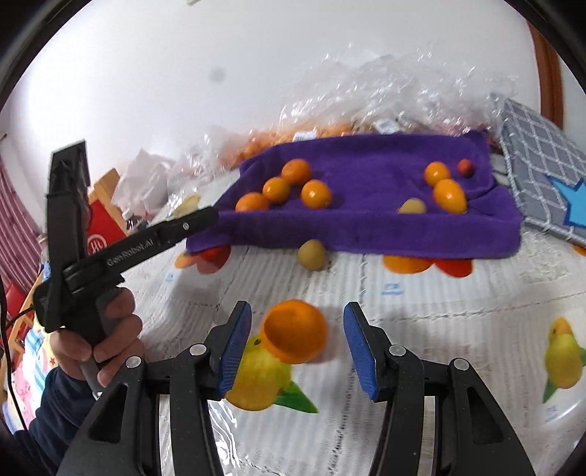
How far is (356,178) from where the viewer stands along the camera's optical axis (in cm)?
28.1

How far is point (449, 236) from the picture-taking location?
0.488 ft

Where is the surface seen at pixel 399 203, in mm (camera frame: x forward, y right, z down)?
(219, 109, -48)

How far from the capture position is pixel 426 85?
0.271 meters

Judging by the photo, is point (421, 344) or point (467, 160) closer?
point (421, 344)

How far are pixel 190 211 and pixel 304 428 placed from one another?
14.78 inches

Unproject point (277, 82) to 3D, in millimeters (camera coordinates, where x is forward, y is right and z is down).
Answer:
(417, -46, -383)

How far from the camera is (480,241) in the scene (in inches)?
5.41

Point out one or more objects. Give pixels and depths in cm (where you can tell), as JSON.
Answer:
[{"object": "loose orange", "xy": [295, 331], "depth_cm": 12.5}, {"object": "blue star", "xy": [575, 202]}, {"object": "red carton", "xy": [102, 227]}, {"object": "yellow fruit", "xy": [311, 254], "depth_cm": 18.6}]

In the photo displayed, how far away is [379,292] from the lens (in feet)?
0.535

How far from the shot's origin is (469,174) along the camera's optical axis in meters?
0.212

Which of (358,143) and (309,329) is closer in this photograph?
(309,329)

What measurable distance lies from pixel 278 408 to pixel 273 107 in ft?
1.838

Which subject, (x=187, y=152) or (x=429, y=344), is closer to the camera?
(x=429, y=344)

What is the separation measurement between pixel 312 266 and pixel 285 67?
468 millimetres

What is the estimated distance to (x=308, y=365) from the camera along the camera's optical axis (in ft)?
0.452

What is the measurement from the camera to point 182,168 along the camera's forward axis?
38.9cm

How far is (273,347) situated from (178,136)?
2.293 feet
